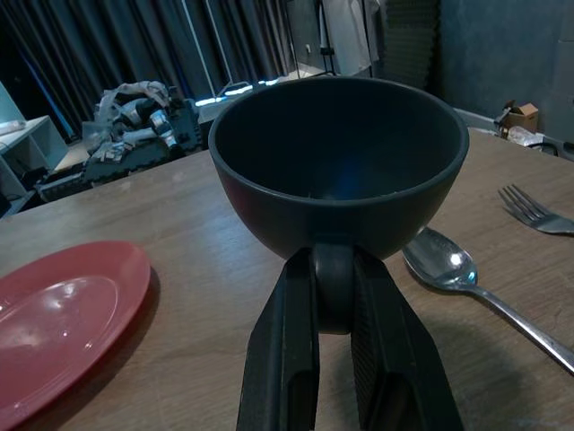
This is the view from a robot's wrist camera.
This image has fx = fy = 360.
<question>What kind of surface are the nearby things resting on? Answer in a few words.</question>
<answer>A wood-look tabletop</answer>
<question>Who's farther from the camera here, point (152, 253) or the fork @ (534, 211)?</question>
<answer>point (152, 253)</answer>
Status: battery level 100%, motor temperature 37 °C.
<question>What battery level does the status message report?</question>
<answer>The battery level is reported as 100%.</answer>
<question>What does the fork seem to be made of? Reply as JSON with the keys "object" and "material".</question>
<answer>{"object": "fork", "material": "metal"}</answer>
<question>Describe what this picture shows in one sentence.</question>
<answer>A gripper holds a dark bowl above a table with a red plate, a spoon and a fork, with dark curtains and some clutter in the background.</answer>
